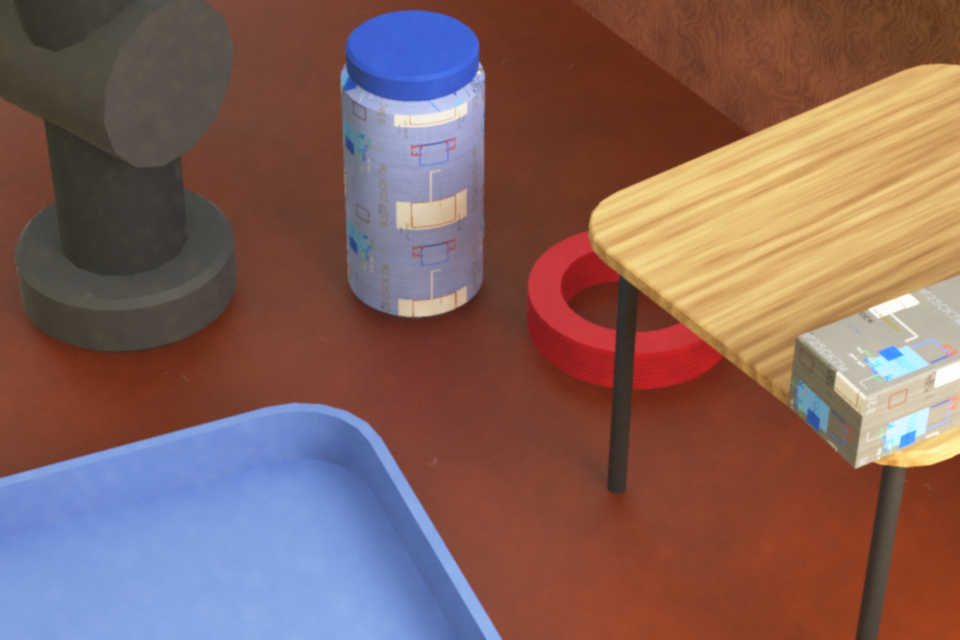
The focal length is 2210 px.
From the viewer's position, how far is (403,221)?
1.142 meters

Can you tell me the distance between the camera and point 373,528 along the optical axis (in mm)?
1056

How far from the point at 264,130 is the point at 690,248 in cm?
43.5

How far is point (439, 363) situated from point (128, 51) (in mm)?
234

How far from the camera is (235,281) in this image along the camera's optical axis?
3.940 ft

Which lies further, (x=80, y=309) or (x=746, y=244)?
(x=80, y=309)

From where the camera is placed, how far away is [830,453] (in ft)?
3.625

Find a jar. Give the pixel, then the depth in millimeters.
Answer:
(413, 163), 1119 millimeters

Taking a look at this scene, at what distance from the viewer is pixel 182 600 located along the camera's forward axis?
1.018 m

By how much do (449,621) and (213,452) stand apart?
0.500 feet

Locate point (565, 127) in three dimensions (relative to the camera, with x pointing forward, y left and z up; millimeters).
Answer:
(1336, -52, 116)

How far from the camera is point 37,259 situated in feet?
3.838

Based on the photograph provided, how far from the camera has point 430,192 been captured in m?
1.132

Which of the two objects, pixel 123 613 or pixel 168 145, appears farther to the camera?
pixel 168 145

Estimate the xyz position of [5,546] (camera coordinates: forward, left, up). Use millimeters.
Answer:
(1045, 224, -107)

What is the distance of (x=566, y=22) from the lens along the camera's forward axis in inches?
56.45

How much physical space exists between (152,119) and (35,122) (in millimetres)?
270
